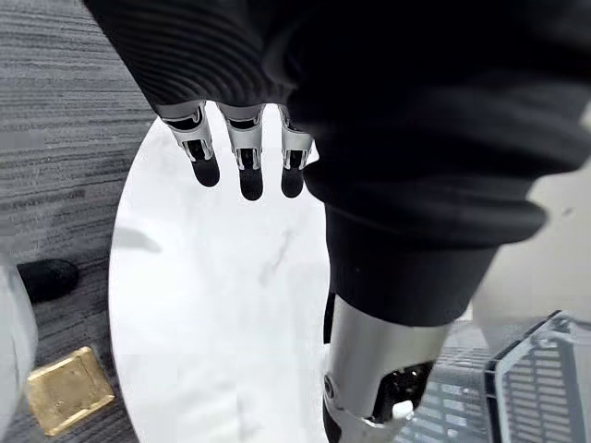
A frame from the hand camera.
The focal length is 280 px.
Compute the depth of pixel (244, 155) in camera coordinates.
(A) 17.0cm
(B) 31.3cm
A

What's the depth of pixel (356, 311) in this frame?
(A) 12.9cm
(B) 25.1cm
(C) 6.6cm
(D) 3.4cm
C

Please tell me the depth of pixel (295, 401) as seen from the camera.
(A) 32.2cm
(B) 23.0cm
A

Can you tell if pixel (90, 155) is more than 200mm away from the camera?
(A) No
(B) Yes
B

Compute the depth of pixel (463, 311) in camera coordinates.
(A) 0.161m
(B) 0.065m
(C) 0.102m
B

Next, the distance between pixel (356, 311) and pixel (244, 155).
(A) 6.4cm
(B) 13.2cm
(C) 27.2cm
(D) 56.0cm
B

